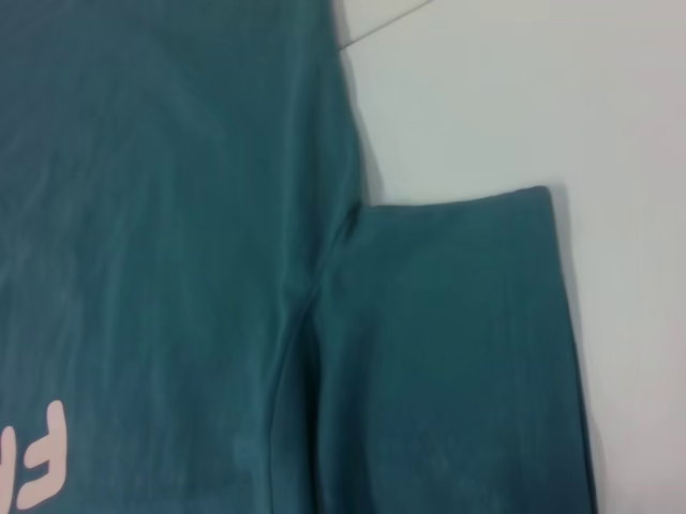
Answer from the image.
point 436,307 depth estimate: 24.7 centimeters
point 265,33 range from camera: 35.9 centimeters
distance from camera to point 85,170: 39.1 centimeters
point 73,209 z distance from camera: 38.3 centimeters
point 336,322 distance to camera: 26.5 centimeters
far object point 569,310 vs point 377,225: point 377,225
